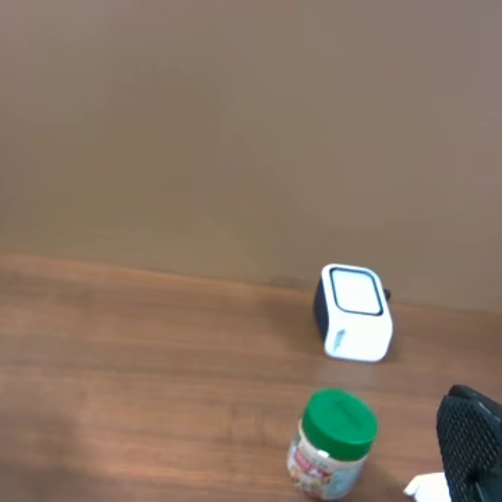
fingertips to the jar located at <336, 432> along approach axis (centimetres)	21.7
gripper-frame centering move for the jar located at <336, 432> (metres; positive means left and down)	(-0.113, 0.248)
